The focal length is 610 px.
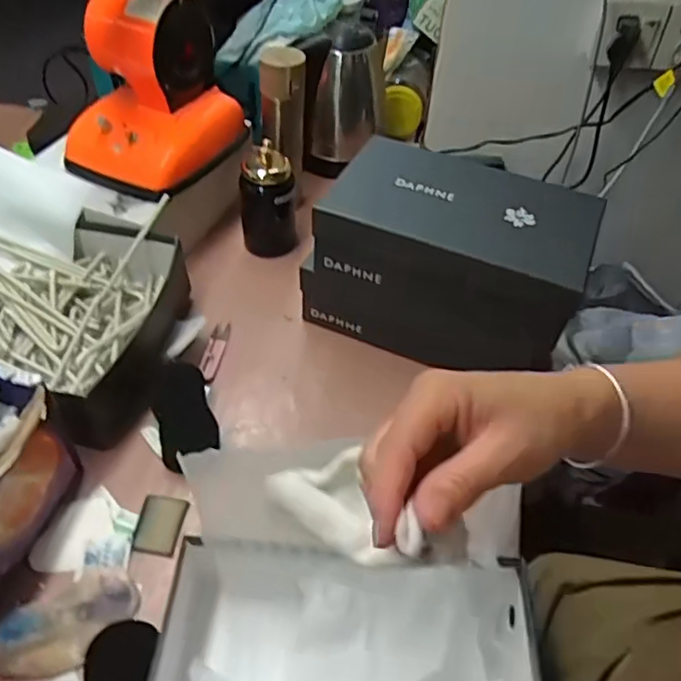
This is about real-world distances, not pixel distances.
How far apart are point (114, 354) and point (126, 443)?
10.9cm

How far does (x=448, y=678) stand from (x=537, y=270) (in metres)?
0.38

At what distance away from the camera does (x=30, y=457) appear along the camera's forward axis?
1.834 feet

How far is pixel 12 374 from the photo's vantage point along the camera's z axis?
21.54 inches

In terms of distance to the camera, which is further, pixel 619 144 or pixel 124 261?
pixel 619 144

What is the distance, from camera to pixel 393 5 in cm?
120.4

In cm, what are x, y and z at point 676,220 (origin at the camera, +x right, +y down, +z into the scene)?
(56.8, -20.4, 103.1)

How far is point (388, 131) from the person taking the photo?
1084mm

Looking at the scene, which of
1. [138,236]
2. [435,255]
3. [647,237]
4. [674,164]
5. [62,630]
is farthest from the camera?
[647,237]

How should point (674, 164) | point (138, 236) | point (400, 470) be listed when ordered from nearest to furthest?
point (400, 470)
point (138, 236)
point (674, 164)

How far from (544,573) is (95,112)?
751mm

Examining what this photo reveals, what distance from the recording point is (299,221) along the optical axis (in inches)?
36.88

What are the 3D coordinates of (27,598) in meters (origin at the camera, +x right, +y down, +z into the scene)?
(-0.295, 0.242, 0.574)

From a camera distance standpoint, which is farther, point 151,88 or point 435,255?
point 151,88

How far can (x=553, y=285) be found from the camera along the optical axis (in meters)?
0.61

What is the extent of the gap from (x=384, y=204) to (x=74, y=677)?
0.55 meters

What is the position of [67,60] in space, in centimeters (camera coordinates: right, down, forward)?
(-47.4, -48.5, 105.8)

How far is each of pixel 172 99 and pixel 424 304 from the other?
0.42 m

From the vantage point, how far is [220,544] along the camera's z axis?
0.52 m

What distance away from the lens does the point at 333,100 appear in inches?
37.12

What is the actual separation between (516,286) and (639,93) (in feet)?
1.49

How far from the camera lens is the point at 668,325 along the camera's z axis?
889 millimetres
